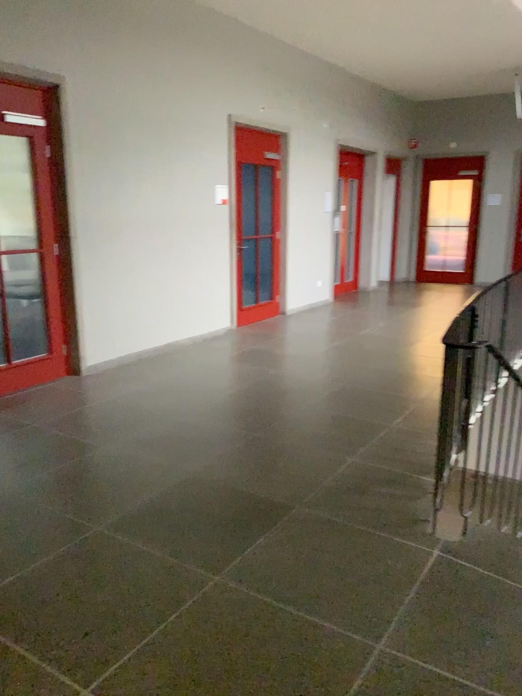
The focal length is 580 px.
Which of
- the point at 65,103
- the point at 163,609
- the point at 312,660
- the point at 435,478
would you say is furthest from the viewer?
the point at 65,103

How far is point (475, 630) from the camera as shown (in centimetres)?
204

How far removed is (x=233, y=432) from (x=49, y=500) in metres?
1.30

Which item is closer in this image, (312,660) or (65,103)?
(312,660)

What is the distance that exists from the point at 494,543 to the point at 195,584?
52.5 inches

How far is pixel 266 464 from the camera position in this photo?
3.37 metres

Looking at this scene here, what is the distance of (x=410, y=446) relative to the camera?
3641 millimetres

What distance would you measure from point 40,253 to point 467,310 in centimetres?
334

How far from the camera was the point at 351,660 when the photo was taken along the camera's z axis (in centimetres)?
190

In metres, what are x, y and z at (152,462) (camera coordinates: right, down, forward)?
(-0.63, 0.71, 3.37)

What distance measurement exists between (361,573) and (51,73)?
4255 mm

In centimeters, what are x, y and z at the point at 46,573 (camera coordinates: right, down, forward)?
(-86, 94, 233)

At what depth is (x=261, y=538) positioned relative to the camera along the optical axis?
2.61 m

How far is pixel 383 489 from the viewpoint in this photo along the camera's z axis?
308 centimetres

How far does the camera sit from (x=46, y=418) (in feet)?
13.3

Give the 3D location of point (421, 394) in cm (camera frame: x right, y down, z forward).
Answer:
(130, 43, 466)

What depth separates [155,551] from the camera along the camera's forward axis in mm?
2484

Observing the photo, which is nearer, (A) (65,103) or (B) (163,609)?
(B) (163,609)

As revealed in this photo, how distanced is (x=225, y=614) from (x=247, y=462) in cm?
133

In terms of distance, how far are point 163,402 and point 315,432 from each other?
125 cm

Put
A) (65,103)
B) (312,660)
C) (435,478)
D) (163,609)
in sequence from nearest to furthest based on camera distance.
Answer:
(312,660), (163,609), (435,478), (65,103)

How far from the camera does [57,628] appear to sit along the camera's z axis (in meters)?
2.03
